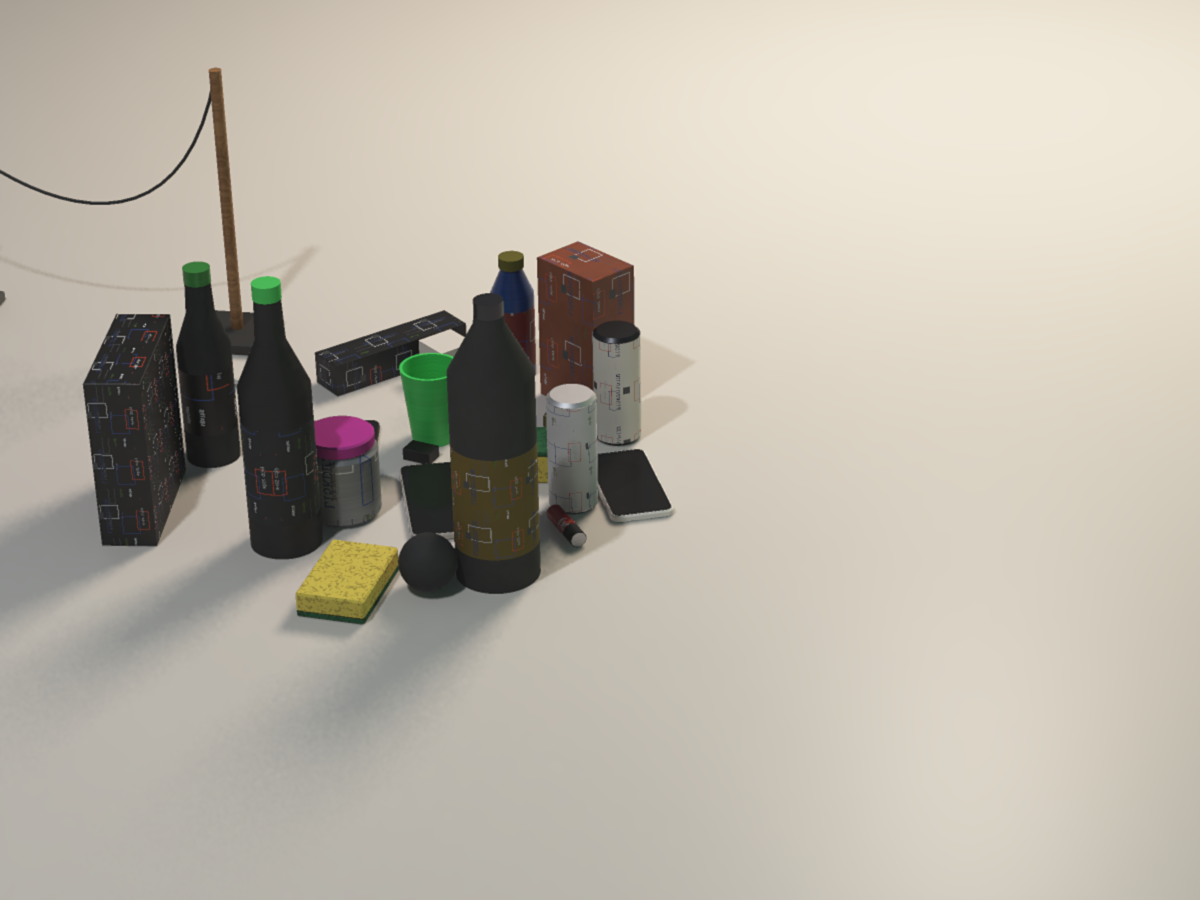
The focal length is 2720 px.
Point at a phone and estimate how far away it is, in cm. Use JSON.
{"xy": [631, 487], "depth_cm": 294.3}
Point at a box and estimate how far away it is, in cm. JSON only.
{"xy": [577, 309], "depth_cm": 305.0}
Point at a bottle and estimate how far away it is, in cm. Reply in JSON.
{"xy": [206, 376], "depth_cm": 295.8}
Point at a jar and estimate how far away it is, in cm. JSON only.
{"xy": [347, 471], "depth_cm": 285.5}
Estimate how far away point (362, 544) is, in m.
2.808
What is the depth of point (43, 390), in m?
3.183
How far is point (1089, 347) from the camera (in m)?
3.241
